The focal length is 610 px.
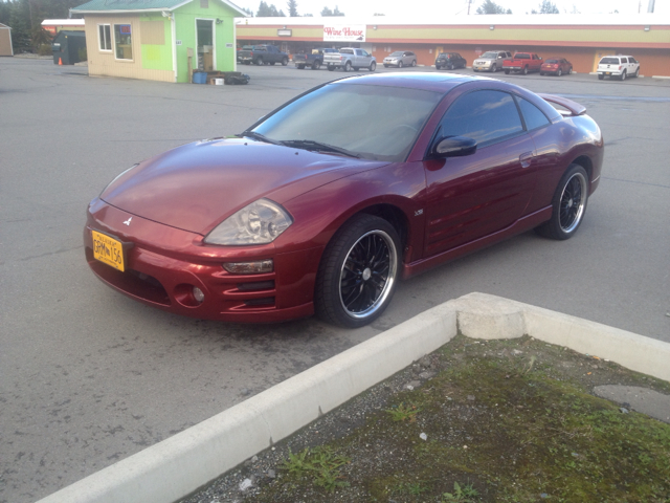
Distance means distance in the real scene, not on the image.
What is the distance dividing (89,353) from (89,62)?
29.4 m

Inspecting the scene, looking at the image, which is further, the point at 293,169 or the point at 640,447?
the point at 293,169

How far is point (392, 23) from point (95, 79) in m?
39.8

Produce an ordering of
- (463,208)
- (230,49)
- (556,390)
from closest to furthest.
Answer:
(556,390), (463,208), (230,49)

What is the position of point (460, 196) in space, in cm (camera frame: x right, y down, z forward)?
(87, -38, 425)

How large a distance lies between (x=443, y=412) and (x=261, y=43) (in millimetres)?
71643

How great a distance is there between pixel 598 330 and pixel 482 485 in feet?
4.76

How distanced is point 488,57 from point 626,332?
48181 mm

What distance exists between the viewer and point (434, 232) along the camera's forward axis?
163 inches

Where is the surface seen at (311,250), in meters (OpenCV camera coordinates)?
(-0.13, 0.00, 3.33)

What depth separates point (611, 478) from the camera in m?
2.40

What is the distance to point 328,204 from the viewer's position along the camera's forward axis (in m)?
3.43

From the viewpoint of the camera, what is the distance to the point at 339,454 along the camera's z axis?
253cm

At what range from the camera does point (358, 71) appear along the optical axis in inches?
1812

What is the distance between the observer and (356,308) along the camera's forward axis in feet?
12.4

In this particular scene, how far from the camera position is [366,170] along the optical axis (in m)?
3.77

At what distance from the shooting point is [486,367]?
3.27m

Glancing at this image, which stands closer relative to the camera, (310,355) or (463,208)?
(310,355)

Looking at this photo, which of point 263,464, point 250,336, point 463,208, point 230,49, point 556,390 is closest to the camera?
point 263,464

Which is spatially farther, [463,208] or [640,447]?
[463,208]

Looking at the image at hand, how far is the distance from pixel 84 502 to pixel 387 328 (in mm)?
2193

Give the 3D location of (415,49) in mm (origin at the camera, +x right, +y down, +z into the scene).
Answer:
(8030, -20206, 61438)

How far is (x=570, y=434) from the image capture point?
2.67 meters
